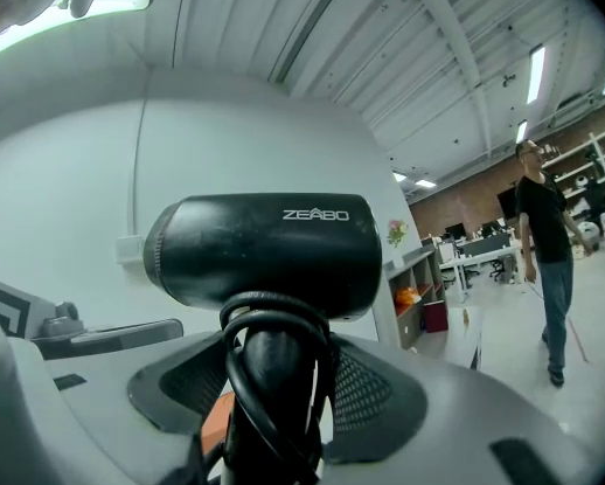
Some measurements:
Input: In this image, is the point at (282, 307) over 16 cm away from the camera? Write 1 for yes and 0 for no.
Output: 0
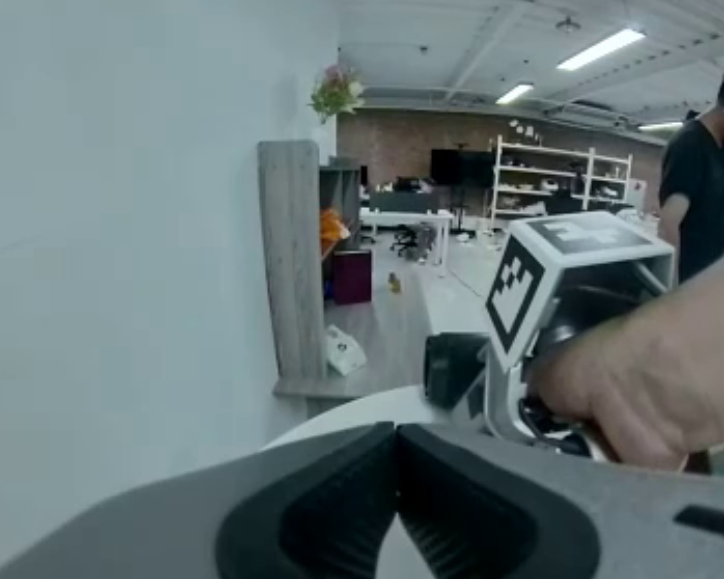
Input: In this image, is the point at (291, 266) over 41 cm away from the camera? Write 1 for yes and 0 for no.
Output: 1
